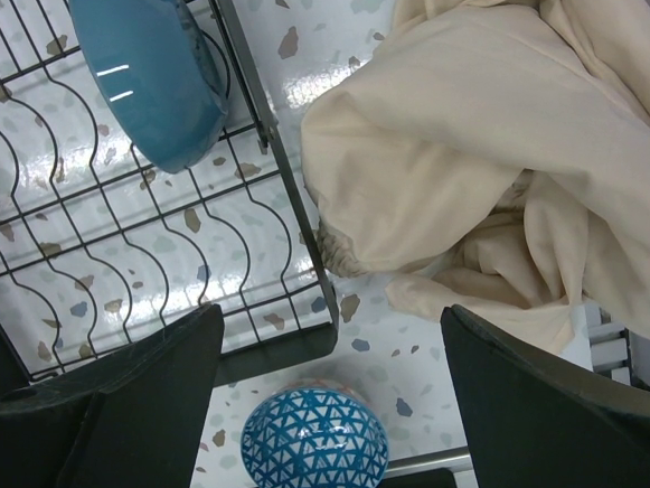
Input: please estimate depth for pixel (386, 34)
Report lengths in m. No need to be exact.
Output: roughly 0.31 m
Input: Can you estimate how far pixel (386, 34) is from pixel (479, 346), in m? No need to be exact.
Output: roughly 0.27 m
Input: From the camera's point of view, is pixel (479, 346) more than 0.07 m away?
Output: yes
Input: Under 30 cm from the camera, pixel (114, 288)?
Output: no
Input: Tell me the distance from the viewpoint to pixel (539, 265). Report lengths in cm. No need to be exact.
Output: roughly 25 cm
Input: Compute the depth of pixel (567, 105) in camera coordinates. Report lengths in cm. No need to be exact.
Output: roughly 21 cm
